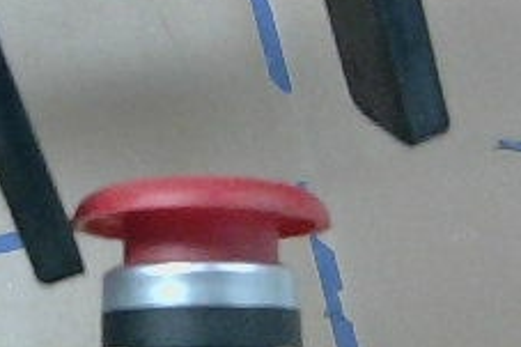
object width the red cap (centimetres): 1.2
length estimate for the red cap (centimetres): 3.9
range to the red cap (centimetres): 15.4
